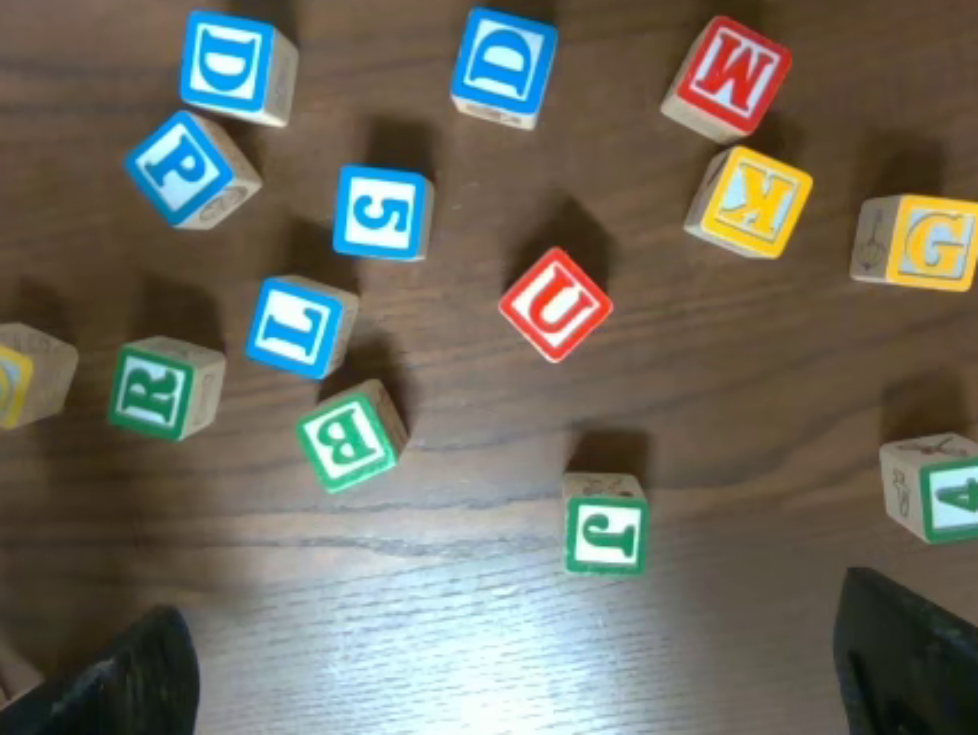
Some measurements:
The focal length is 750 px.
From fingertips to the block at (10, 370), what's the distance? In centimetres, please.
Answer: 25.6 centimeters
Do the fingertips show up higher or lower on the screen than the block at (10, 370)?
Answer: lower
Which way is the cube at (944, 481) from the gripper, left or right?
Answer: right
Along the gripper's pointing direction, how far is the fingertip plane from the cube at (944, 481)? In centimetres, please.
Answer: 15.7 centimeters
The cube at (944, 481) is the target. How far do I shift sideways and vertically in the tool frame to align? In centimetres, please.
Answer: right by 16.3 centimeters and down by 7.5 centimeters
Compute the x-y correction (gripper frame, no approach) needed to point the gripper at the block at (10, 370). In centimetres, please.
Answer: left by 17.9 centimeters and down by 4.1 centimeters
